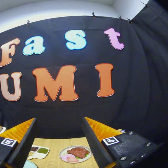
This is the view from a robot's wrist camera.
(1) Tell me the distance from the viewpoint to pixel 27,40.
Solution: 69.3 cm.
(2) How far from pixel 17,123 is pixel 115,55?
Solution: 120.9 cm.
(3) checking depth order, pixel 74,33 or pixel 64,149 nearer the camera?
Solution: Pixel 64,149.
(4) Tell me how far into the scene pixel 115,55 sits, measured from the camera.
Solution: 80.2 cm.
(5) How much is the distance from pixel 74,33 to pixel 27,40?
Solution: 47.5 cm.
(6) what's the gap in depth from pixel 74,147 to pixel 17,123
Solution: 17.5 cm.
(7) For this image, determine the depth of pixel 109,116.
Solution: 77.6 cm.
